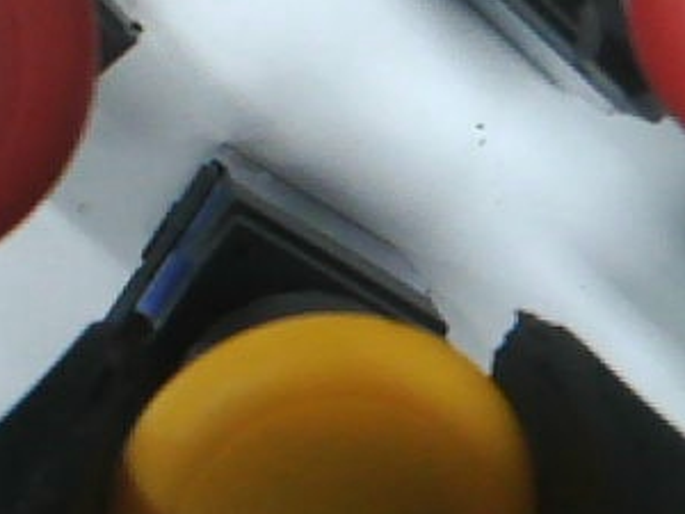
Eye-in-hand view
Tell me the distance between the camera and the white bench seen at (277, 14). Answer: approx. 0.160 m
Tell me the distance between the camera and the surface at (286, 330). Answer: approx. 0.100 m
Tell me the distance between the camera and the surface at (546, 307). Answer: approx. 0.180 m
Tell me the distance between the camera and the surface at (409, 78). Answer: approx. 0.166 m
Tell me the distance between the camera and the surface at (323, 471). Answer: approx. 0.098 m
Tell me the distance between the camera and the surface at (151, 76). Answer: approx. 0.160 m
